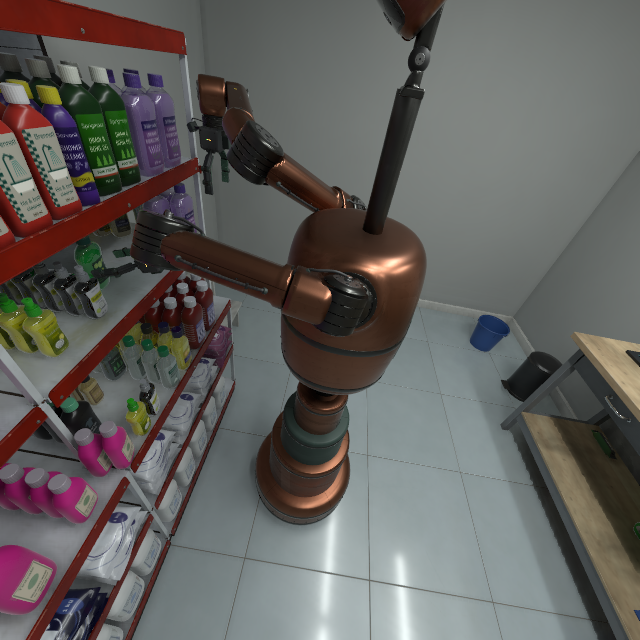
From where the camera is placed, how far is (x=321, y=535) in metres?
1.495

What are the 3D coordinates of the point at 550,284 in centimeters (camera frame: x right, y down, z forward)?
(215.5, -33.2, 273.0)

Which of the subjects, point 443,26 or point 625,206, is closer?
point 443,26

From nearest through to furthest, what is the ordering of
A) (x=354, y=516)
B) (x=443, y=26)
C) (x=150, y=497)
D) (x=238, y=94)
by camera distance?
(x=238, y=94)
(x=150, y=497)
(x=354, y=516)
(x=443, y=26)

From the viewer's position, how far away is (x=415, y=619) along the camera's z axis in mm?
1311

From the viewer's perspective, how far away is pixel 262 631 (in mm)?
1213

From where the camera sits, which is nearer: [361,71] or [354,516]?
[354,516]

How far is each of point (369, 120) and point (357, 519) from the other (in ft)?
8.717

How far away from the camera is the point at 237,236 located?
115.00 inches

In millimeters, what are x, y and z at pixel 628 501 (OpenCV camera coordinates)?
(1715, 1009, 1623)

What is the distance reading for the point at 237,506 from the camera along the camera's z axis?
1.535 m

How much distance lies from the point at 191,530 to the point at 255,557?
0.340 m

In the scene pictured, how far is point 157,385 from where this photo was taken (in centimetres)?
111.1

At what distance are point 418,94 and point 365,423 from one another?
1868mm

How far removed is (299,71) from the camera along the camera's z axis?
6.767 feet

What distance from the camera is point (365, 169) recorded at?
2.412 m

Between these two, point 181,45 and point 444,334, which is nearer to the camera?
point 181,45

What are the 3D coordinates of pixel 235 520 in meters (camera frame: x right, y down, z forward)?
(-0.430, 1.021, 1.487)

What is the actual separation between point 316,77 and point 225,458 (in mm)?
2612

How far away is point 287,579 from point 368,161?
2743mm

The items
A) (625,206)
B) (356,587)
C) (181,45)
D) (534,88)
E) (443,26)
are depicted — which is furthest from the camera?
(625,206)

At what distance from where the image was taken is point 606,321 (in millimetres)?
2138

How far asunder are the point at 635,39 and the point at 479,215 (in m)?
1.233
